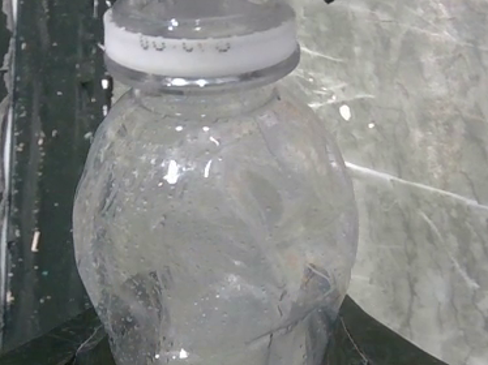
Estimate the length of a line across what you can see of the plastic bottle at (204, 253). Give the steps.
Physical span ~ 5.2 cm
Endpoints: (75, 242), (350, 267)
Apparent span = sqrt((350 - 75)**2 + (267 - 242)**2) = 276 px
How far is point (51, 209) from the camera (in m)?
0.300
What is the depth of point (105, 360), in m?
0.094
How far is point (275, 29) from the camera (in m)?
0.077
